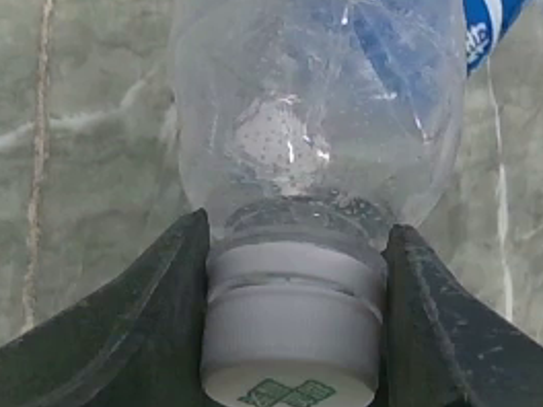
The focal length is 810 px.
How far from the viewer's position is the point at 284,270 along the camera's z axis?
0.131 m

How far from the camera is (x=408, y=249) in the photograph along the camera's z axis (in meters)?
0.125

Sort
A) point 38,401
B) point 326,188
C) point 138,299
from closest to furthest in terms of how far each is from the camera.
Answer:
point 38,401 → point 138,299 → point 326,188

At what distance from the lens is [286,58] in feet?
0.498

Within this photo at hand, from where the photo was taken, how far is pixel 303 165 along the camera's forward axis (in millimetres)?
148

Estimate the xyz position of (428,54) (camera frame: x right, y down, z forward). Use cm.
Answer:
(3.2, -3.0, 15.8)

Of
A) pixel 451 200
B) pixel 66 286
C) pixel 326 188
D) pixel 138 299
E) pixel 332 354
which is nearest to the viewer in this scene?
pixel 138 299

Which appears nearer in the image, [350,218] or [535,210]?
[350,218]

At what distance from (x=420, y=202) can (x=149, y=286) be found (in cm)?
6.9

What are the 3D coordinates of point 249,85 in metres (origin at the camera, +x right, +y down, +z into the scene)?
(-0.004, -0.022, 0.152)

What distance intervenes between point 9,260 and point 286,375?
0.151 metres

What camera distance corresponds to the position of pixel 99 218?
26.5 centimetres

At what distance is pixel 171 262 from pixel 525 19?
0.254m

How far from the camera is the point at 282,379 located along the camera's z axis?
13.1 centimetres

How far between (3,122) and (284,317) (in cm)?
15.5

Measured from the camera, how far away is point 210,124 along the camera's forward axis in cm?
15.5

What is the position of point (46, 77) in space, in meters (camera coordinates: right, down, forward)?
(-0.070, -0.040, 0.255)

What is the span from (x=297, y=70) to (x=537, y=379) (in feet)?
0.287

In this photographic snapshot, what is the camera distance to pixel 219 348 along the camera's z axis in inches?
5.13

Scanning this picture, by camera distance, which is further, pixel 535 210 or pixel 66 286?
pixel 535 210

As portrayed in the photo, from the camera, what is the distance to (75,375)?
0.268 ft

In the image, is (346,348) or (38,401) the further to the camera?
(346,348)

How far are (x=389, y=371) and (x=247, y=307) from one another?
2.5 cm
